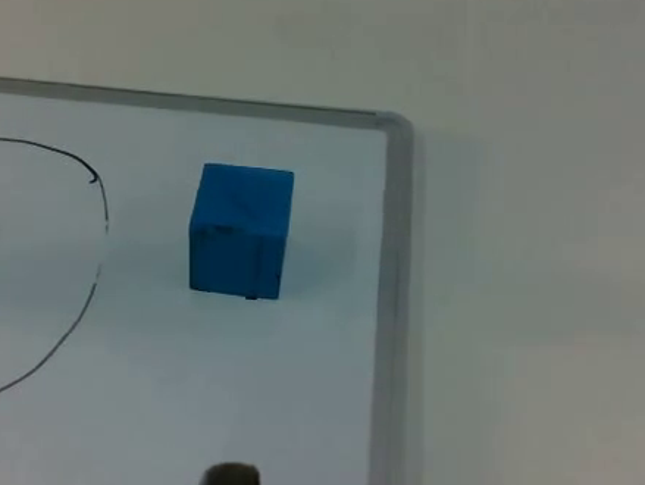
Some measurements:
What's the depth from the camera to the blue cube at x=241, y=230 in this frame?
Roughly 45.0 cm.
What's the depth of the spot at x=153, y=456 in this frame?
Roughly 41.4 cm.
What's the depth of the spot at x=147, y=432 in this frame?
Roughly 42.3 cm.
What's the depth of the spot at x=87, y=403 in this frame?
Roughly 43.2 cm.
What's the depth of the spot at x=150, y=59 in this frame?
Roughly 63.8 cm.
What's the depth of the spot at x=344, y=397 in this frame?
Roughly 44.6 cm.
